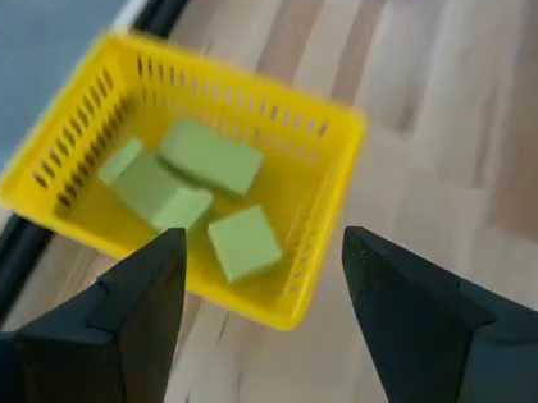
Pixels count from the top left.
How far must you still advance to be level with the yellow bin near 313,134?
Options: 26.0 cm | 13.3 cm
13.3 cm
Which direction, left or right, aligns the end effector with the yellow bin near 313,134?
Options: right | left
right
